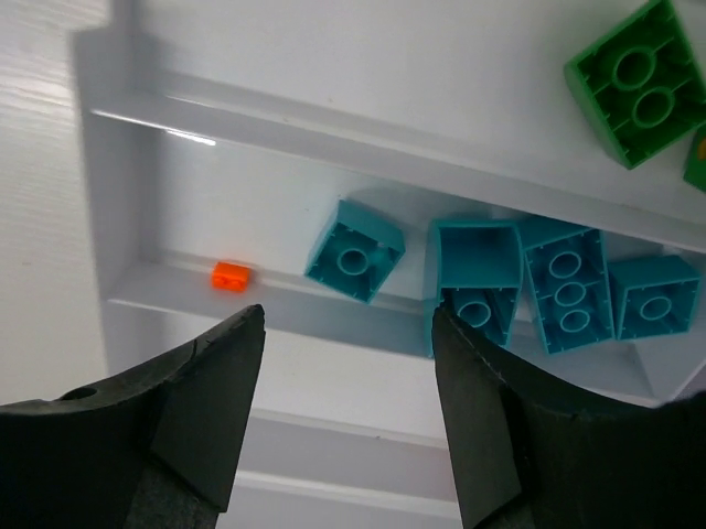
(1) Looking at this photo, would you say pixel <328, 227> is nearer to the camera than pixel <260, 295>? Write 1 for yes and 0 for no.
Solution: 1
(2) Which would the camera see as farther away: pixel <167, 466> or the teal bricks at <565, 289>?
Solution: the teal bricks at <565, 289>
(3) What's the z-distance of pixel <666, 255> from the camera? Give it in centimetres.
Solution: 19.8cm
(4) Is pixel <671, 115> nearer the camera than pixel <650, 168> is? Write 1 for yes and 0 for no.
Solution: 1
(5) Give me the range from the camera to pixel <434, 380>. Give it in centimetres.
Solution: 24.6cm
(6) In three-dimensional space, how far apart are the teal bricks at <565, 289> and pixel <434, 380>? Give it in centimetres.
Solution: 9.3cm
